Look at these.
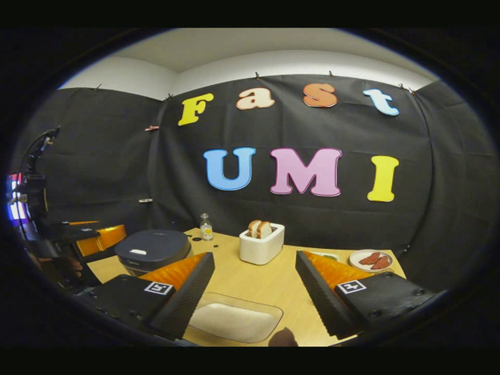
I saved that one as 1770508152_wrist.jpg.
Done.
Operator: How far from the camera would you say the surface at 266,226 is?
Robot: 584 mm
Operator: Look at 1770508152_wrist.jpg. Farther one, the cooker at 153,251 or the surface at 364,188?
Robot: the surface at 364,188
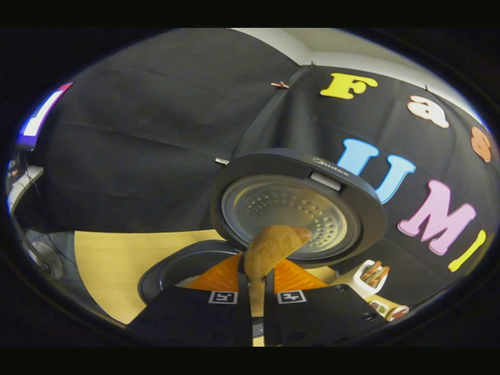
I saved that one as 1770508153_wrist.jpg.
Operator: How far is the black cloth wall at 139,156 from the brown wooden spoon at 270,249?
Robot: 906 mm
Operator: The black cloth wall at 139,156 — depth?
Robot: 692 mm
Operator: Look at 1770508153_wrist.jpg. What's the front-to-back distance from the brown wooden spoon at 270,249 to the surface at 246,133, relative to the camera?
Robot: 718 mm
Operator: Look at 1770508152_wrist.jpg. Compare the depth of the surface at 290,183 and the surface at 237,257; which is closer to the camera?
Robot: the surface at 237,257
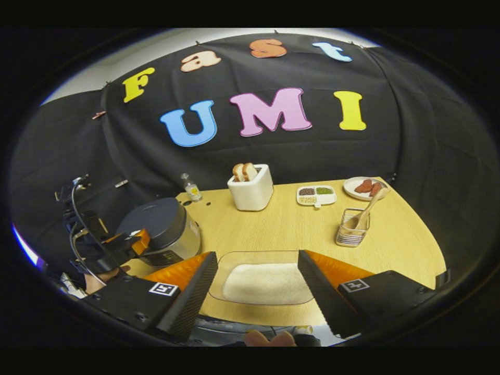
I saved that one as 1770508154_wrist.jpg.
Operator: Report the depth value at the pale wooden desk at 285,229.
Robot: 482 mm
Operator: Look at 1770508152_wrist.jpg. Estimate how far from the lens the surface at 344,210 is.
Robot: 641 mm
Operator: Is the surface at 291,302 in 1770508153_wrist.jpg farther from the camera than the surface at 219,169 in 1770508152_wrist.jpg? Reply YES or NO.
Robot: NO
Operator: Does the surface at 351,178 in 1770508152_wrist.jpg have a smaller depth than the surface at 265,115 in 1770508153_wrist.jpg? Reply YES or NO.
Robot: YES
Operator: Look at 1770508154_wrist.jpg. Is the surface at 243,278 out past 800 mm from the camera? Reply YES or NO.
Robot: NO
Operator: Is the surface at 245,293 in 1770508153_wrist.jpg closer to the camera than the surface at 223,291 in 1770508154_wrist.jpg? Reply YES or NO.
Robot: YES
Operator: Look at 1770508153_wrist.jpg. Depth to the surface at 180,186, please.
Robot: 844 mm
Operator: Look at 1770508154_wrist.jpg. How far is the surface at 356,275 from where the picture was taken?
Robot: 72 mm
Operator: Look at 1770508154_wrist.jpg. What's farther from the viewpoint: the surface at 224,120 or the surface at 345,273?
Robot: the surface at 224,120
